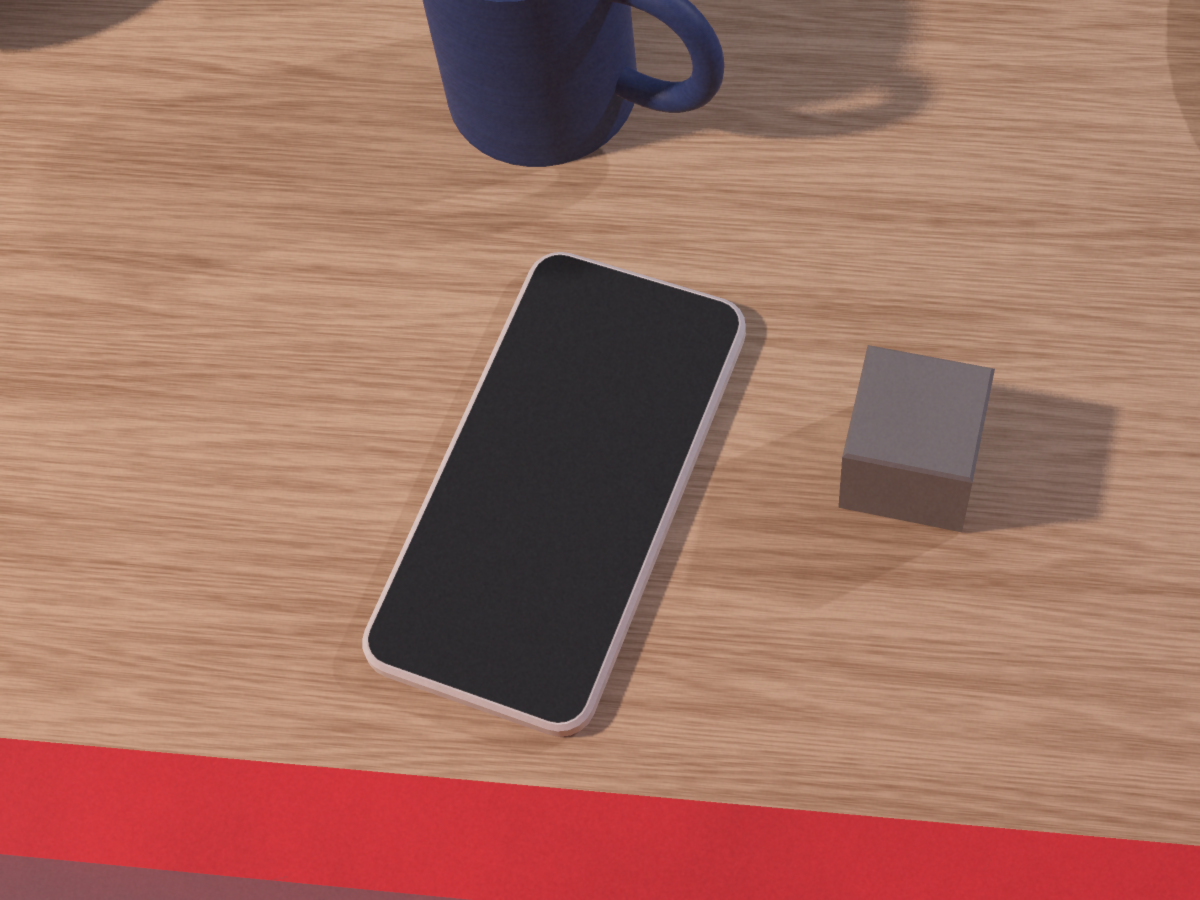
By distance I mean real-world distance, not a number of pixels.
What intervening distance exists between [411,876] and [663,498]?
0.946ft

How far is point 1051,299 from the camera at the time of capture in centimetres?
64.5

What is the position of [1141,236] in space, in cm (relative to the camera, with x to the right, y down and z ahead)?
(17.3, -6.8, 65.3)

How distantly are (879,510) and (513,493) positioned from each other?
110mm

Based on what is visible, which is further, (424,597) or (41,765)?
(424,597)

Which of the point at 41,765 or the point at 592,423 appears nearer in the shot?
the point at 41,765

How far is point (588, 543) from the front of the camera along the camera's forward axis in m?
0.612

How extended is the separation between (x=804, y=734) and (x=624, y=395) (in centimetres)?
11.9

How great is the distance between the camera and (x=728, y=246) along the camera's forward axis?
2.174ft

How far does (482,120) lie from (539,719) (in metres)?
0.201

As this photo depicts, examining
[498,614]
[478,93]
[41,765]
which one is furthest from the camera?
[478,93]

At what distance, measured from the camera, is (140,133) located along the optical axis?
699mm

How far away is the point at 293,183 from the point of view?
0.686 metres

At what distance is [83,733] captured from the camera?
60.7 centimetres

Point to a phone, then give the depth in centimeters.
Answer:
[556, 494], 62.0 centimeters

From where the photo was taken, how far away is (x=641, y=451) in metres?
0.624

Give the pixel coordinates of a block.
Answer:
[914, 438]

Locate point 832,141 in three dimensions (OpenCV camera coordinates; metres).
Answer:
(0.077, -0.102, 0.677)

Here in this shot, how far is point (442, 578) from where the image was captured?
24.05 inches
